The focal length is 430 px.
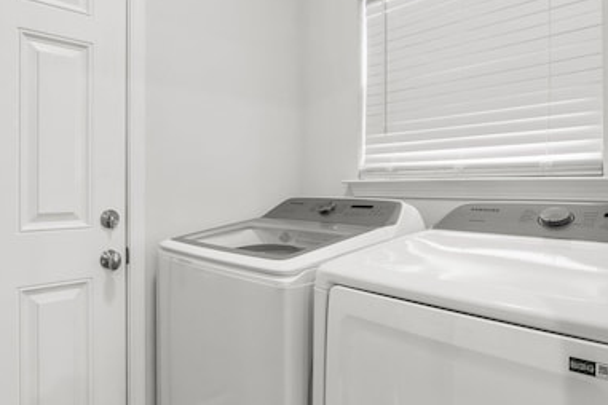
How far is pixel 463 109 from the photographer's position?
1.64 metres

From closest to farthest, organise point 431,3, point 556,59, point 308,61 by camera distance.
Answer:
point 556,59, point 431,3, point 308,61

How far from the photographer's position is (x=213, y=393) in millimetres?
1247

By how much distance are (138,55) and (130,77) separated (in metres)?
0.09

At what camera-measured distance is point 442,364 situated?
2.66 ft

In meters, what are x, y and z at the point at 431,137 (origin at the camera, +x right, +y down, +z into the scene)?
(0.49, -0.26, 1.73)

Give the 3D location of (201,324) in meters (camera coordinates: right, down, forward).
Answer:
(-0.31, 0.36, 1.28)

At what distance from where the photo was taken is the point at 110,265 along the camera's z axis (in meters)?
1.42

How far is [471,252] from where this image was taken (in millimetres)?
1134

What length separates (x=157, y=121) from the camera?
1.54 metres

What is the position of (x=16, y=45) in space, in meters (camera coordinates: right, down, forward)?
(-0.86, -0.47, 1.20)

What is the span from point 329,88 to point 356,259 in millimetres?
1170

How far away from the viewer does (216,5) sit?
5.69 feet

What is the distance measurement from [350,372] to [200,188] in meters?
1.00

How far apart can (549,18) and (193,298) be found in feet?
4.74

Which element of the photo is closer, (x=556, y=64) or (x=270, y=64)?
(x=556, y=64)

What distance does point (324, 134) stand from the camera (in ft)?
6.77

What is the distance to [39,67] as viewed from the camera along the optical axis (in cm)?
125

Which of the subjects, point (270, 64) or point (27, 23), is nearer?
point (27, 23)

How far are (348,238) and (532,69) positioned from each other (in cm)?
85

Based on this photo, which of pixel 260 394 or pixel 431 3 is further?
pixel 431 3

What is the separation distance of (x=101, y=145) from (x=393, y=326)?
3.60 feet

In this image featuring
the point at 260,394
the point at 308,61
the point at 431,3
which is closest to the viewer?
the point at 260,394
